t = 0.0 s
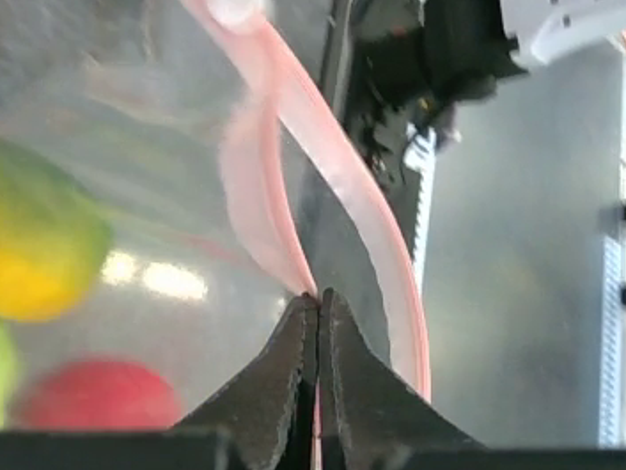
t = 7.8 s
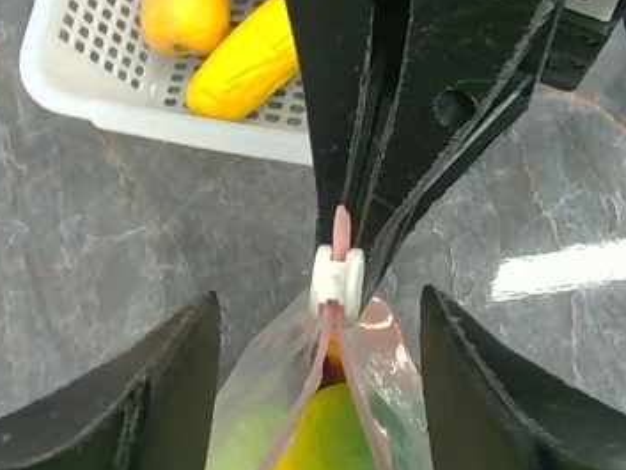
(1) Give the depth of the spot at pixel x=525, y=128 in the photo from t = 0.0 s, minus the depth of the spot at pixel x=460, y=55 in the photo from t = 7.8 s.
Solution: 663 mm.
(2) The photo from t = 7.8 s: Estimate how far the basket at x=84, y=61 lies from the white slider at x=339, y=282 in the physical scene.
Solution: 358 mm.
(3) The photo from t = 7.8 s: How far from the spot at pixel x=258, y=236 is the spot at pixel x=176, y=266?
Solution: 61 mm.
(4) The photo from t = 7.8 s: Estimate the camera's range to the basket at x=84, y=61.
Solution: 450 mm.
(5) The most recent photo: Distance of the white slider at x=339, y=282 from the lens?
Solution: 152 mm.
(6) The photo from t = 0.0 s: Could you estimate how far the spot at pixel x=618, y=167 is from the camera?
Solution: 918 mm.
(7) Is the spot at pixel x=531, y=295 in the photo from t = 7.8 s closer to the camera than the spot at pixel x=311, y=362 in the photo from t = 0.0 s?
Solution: No.
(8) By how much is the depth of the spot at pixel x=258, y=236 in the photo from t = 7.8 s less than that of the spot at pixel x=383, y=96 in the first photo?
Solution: 121 mm.
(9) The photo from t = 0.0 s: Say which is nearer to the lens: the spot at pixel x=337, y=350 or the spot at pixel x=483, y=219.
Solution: The spot at pixel x=337, y=350.
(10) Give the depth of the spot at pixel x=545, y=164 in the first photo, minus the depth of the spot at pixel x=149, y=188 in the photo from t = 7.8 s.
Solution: 296 mm.
